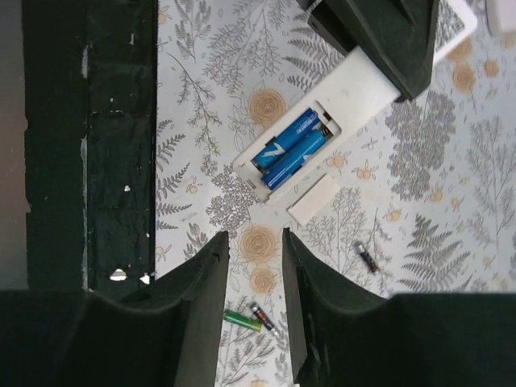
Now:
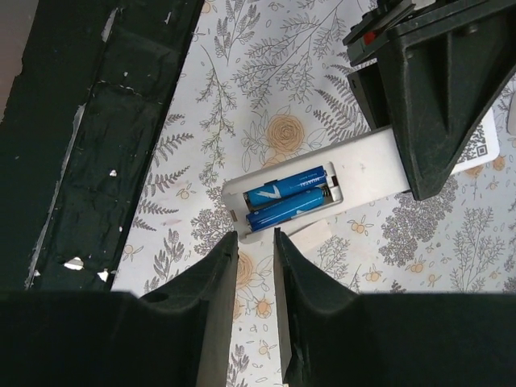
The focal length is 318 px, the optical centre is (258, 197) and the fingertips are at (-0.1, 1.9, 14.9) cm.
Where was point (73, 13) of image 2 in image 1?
[54, 62]
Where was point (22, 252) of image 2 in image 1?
[72, 276]
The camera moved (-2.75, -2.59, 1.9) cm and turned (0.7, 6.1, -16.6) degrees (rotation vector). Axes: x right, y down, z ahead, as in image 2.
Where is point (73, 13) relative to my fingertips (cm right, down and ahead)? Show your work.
In image 1: (54, 62)
Lens distortion: small, but there's too little parallax to triangulate reliably
Depth by eye ≈ 26.6 cm
Right of the camera ≈ -15.7 cm
Down from the camera ≈ -15.6 cm
From the fingertips = (right, down, depth) − fingertips = (-15.7, -15.6, 26.6) − (-0.1, 1.9, 14.9) = (-15.6, -17.5, 11.7) cm
Between the fingers? no
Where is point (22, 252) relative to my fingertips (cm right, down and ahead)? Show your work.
In image 1: (72, 276)
Lens distortion: small
Without the rotation = (72, 276) rotated by (-0.7, -6.1, 16.6) degrees = (6, 220)
Parallax in y = 220 − 252 = -32 px
Pixels from centre = 220 − 197 = 23 px
Depth = (focal length × move down − pixels from centre × move ahead) / parallax = (318 × (-2.59) − 23 × 1.9) / (-32) = (-823.62 − 43.7) / (-32) = -867.32 / (-32) = 27.1 cm
Right of the camera ≈ -20.4 cm
Down from the camera ≈ 4.8 cm
From the fingertips = (right, down, depth) − fingertips = (-20.4, 4.8, 27.1) − (-0.1, 1.9, 14.9) = (-20.3, 2.9, 12.2) cm
Between the fingers? no
